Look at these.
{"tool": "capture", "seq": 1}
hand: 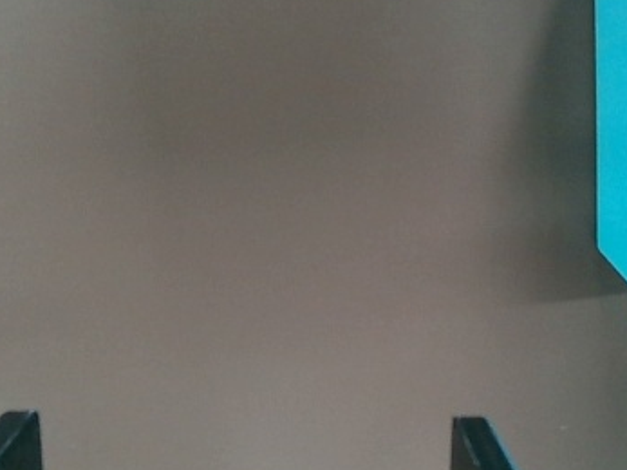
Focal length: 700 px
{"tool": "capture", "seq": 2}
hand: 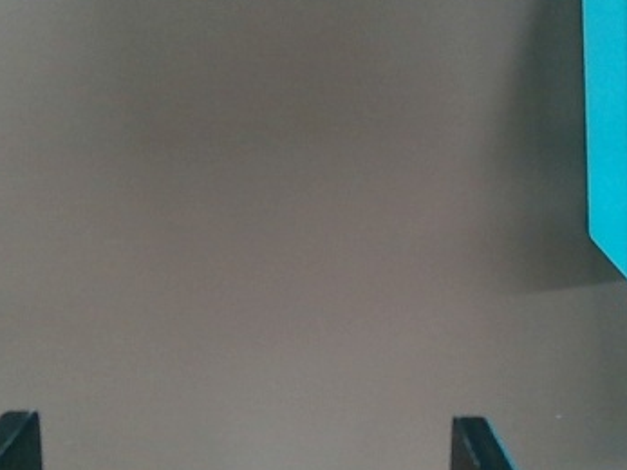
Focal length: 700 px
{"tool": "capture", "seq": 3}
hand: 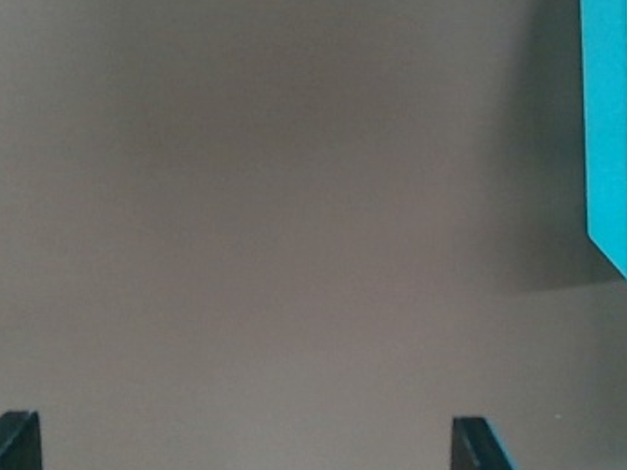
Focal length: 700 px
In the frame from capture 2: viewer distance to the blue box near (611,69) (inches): 20.1
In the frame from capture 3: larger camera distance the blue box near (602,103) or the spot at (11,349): spot at (11,349)
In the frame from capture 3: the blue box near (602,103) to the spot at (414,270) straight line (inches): 8.1
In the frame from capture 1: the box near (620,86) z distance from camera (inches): 20.5
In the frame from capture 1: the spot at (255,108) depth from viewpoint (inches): 22.3
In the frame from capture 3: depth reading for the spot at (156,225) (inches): 23.4
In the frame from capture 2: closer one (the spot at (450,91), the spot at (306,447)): spot at (450,91)
